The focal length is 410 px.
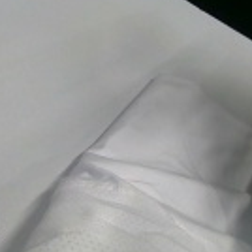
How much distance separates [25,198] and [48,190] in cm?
1.3

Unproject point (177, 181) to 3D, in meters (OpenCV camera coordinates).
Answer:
(0.030, 0.033, 0.240)

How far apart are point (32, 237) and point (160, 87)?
0.18m

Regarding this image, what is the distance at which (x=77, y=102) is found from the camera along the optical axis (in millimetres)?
264

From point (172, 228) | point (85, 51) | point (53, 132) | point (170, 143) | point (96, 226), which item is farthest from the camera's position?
point (85, 51)

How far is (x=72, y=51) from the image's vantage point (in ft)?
1.00

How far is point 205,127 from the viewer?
30.0 centimetres

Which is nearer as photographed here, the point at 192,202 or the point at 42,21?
the point at 192,202

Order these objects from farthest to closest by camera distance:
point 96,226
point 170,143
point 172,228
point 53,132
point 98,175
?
1. point 170,143
2. point 53,132
3. point 98,175
4. point 172,228
5. point 96,226

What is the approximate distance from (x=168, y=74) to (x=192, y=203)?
0.13m

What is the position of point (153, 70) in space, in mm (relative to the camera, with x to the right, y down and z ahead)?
(22, -44, 331)

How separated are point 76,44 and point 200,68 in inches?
4.63

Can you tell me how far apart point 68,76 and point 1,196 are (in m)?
0.12

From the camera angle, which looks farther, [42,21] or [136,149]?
[42,21]

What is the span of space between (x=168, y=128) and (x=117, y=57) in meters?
0.08

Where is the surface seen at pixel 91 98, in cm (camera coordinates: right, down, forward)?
(-2.3, -1.8, 27.3)

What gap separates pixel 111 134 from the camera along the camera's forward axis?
251 mm

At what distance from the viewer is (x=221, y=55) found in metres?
0.41

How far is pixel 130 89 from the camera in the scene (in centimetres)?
29.9

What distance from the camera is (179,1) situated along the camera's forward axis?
467mm

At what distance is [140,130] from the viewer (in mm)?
265

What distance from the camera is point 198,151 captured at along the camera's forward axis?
0.902 feet
